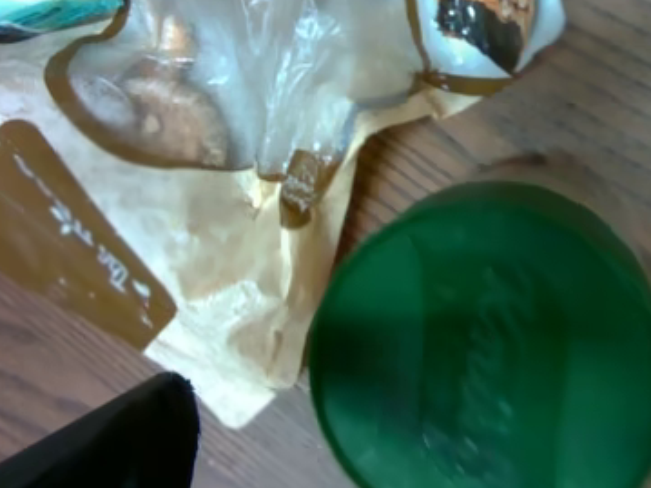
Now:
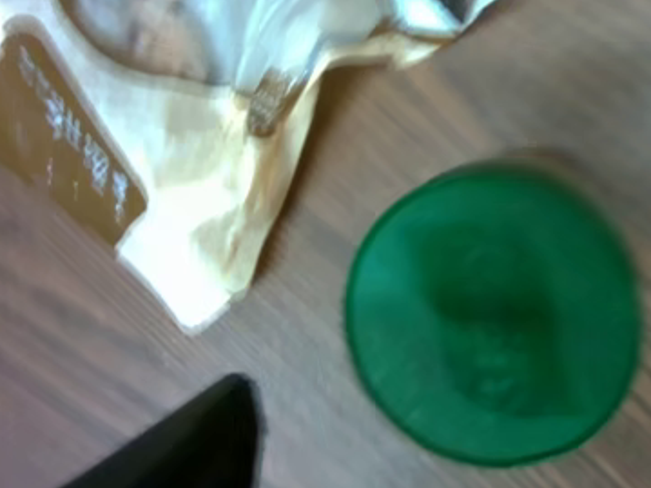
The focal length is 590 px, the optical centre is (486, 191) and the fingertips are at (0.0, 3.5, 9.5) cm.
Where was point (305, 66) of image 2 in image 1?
[339, 141]
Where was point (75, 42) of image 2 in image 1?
[74, 141]
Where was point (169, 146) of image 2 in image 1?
[193, 246]
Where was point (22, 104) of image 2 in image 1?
[24, 214]
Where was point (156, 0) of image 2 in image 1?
[161, 81]
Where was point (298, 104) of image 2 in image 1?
[333, 184]
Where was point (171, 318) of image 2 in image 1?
[212, 422]
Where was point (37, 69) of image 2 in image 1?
[35, 177]
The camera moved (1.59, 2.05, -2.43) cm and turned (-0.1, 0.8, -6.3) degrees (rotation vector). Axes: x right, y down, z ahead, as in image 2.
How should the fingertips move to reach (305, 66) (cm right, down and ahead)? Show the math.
In image 1: (339, 141)
Lens distortion: small
With the camera's turn undone = (339, 141) rotated by (0.1, -0.8, 6.3) degrees = (337, 123)
Shift in y = 123 - 66 = 57 px
Pixels from centre = 123 - 191 = -68 px
Depth = (focal length * move down - pixels from centre * move ahead) / shift = (590 * 2.05 - (-68) * (-2.43)) / 57 = (1209.5 - 165.24) / 57 = 1044.26 / 57 = 18.3 cm
Right of the camera = (x - centre x) * depth / focal length = (305 - 486) * 18.3 / 590 = -5.6 cm
Down from the camera = (y - centre y) * depth / focal length = (66 - 191) * 18.3 / 590 = -3.9 cm
Offset = (right, down, depth) - fingertips = (-5.6, -3.9, 18.3) - (0.0, 3.5, 9.5) = (-5.6, -7.4, 8.8) cm
Between the fingers? no
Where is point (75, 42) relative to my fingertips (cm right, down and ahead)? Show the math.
In image 1: (74, 141)
Lens distortion: small
With the camera's turn undone = (74, 141) rotated by (0.1, -0.8, 6.3) degrees = (70, 94)
Shift in y = 94 - 42 = 52 px
Pixels from centre = 94 - 191 = -97 px
Depth = (focal length * move down - pixels from centre * move ahead) / shift = (590 * 2.05 - (-97) * (-2.43)) / 52 = (1209.5 - 235.71) / 52 = 973.79 / 52 = 18.7 cm
Right of the camera: about -13.2 cm
Down from the camera: about -4.8 cm
Offset = (right, down, depth) - fingertips = (-13.2, -4.8, 18.7) - (0.0, 3.5, 9.5) = (-13.2, -8.3, 9.2) cm
Between the fingers? no
